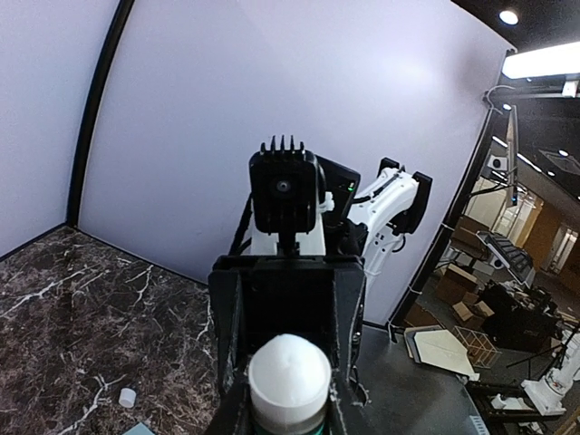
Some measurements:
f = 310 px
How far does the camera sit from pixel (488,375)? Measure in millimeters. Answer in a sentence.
Looking through the camera, pixel (488,375) is about 2085 mm away.
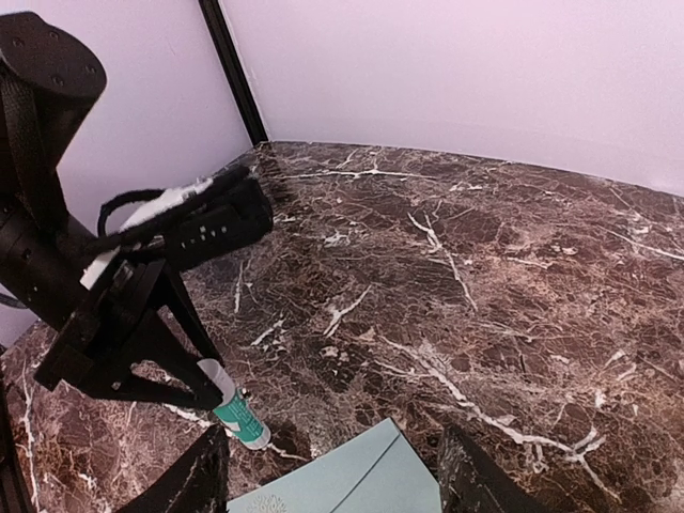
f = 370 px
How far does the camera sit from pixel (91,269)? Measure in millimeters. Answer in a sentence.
Looking through the camera, pixel (91,269) is about 155 mm away.
